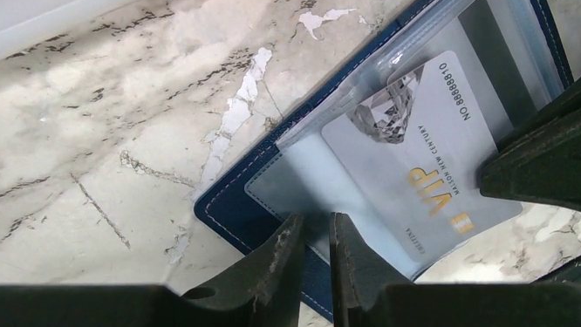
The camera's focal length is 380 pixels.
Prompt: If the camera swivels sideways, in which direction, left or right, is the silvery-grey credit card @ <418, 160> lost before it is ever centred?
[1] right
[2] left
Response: [2]

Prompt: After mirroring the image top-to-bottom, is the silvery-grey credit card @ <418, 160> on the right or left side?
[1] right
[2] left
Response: [1]

